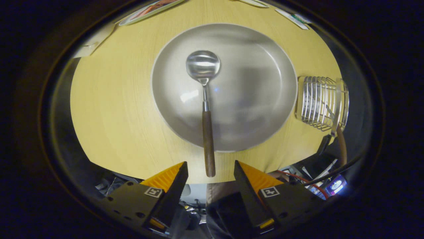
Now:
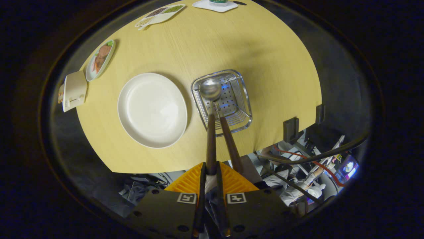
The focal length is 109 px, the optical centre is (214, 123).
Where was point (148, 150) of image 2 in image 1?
[176, 149]
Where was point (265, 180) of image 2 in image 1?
hidden
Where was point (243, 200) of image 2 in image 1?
on the gripper
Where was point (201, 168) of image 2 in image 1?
on the gripper
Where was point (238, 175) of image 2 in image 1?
on the gripper
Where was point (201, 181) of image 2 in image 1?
on the gripper
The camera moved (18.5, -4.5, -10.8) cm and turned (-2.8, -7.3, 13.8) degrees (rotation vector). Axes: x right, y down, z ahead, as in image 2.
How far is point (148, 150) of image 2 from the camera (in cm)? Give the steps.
In image 1: (176, 149)
Lens distortion: too large to triangulate
Depth ≈ 29.6 cm
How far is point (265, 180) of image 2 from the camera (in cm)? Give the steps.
In image 1: hidden, so can't triangulate
Depth ≈ 75.3 cm
